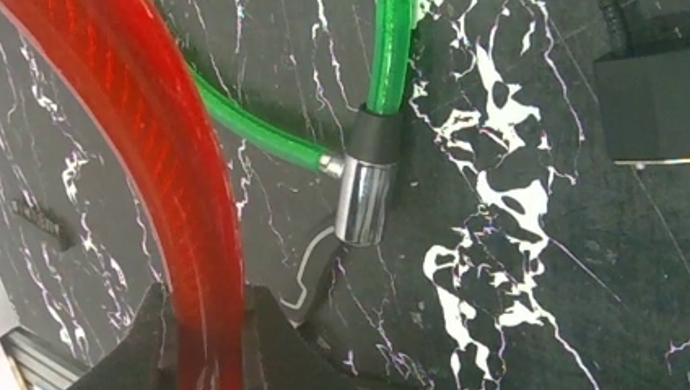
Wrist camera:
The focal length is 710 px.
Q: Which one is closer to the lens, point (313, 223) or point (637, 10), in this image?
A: point (637, 10)
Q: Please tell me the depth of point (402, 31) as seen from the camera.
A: 265 millimeters
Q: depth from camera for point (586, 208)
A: 260 millimeters
